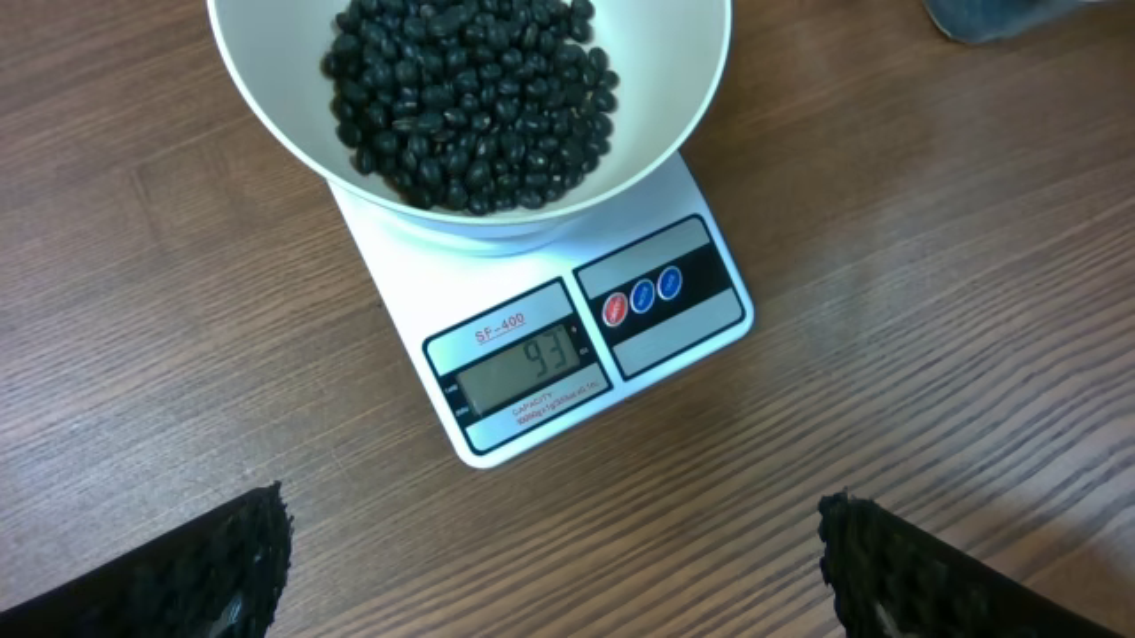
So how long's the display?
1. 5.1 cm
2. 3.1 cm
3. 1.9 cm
1
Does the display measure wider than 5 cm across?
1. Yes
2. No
2
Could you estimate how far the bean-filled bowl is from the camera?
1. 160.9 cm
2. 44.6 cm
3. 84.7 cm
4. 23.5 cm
4
